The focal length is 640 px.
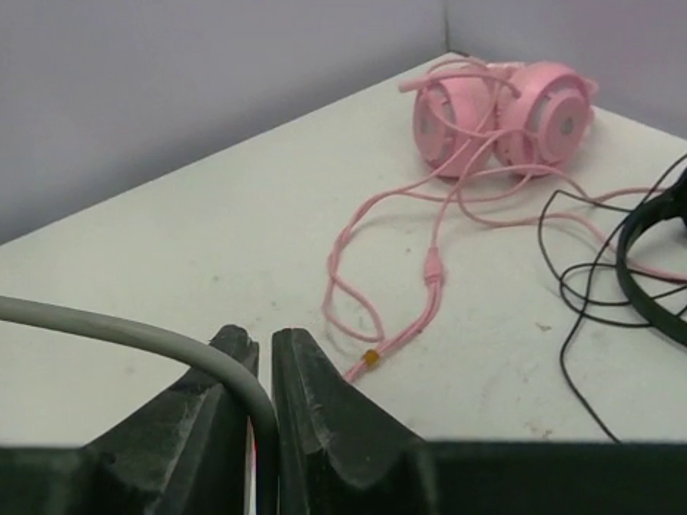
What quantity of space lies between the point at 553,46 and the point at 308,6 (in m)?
0.293

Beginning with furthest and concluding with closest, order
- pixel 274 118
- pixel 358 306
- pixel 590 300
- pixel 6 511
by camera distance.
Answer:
pixel 274 118
pixel 358 306
pixel 590 300
pixel 6 511

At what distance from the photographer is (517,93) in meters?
0.578

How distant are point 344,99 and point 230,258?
13.00 inches

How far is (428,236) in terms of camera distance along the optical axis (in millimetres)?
590

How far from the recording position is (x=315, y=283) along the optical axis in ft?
1.833

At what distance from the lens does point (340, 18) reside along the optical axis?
81.6cm

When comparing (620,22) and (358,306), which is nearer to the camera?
(358,306)

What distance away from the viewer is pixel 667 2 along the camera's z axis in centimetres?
62.1

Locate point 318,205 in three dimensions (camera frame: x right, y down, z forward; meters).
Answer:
(-0.027, -0.053, 0.656)

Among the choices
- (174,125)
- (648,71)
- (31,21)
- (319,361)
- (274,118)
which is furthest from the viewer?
(274,118)

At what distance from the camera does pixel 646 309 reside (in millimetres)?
466

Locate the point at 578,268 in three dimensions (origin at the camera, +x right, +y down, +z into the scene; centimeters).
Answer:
(18.6, 0.9, 53.0)

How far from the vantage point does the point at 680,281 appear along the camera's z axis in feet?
1.649

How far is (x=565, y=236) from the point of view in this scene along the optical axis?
1.850 feet

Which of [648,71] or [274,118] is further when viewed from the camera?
[274,118]

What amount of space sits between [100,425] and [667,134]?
59.2 centimetres

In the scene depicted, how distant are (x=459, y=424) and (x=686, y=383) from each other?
14.7cm

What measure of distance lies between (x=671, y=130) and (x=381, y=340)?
1.324 ft

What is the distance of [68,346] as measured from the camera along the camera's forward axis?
535 millimetres

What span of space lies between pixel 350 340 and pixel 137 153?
40.9 cm

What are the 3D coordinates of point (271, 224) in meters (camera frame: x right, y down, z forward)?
(-0.074, -0.033, 0.639)

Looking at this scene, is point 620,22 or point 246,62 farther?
point 246,62
